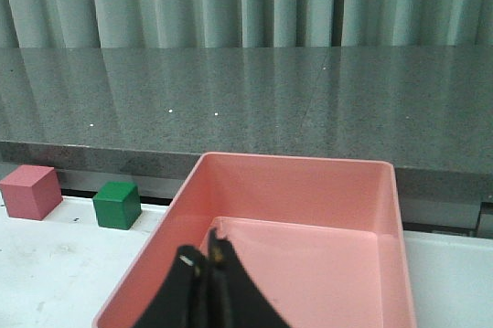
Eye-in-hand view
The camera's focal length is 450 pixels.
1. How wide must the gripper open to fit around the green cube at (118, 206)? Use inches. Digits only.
2.6
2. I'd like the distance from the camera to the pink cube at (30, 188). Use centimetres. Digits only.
66.1
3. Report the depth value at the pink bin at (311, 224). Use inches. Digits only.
23.8
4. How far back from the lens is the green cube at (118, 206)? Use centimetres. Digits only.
62.6
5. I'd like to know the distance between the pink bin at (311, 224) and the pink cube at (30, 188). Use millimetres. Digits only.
403
